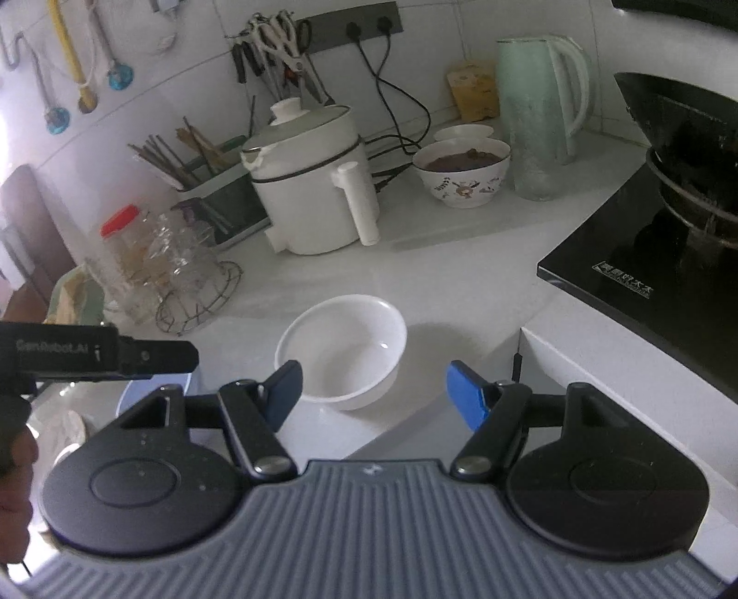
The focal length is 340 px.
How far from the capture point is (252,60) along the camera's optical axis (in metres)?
0.500

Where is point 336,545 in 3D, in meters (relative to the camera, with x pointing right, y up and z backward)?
(-0.006, -0.036, -0.037)

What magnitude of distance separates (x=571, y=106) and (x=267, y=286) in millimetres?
566

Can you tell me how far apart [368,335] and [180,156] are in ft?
1.591

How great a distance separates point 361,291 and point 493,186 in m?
0.236

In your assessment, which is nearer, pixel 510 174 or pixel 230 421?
pixel 230 421

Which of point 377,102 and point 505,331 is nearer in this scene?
point 505,331

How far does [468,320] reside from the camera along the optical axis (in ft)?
1.053

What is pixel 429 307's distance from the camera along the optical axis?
34.9cm

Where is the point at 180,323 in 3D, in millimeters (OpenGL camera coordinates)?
(-291, -57, -445)

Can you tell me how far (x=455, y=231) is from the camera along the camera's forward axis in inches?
17.40

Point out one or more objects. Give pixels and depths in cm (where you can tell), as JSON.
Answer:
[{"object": "white bowl", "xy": [343, 349], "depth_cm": 33.3}, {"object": "wok", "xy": [692, 138]}, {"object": "blue bowl", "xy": [140, 389]}]

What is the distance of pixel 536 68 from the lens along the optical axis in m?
0.428

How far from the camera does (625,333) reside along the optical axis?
0.251 meters

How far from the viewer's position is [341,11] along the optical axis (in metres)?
0.565

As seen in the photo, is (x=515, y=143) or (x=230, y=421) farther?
(x=515, y=143)

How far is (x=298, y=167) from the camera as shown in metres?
0.394

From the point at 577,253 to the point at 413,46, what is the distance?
0.672 m
